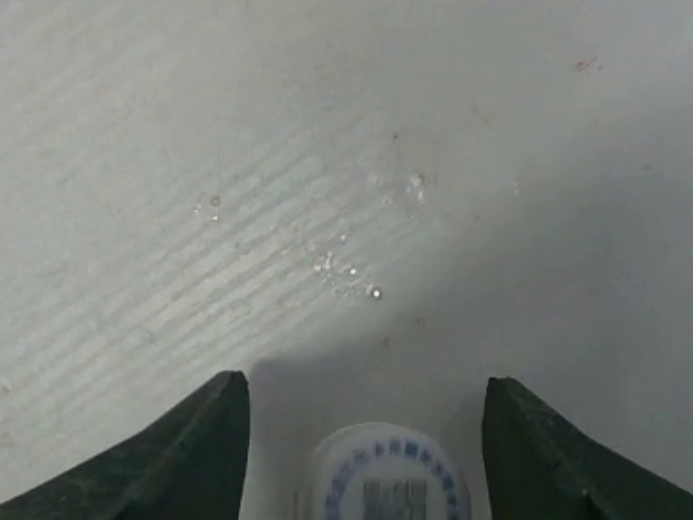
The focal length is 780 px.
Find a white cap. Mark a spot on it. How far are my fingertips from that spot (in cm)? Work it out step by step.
Where the fingertips would meet: pixel (365, 391), depth: about 14.9 cm
White cap: pixel (383, 501), depth: about 14.6 cm
Ahead = object depth - fingertip depth = 14.6 - 14.9 = -0.3 cm
Right of the fingertips: about 0.4 cm
Down from the fingertips: about 2.1 cm
Distance = sqrt(ahead^2 + right^2 + down^2) = sqrt((-0.3)^2 + 0.4^2 + 2.1^2) = 2.2 cm
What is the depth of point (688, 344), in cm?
15.0
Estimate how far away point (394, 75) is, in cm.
15.1
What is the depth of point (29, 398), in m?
0.159
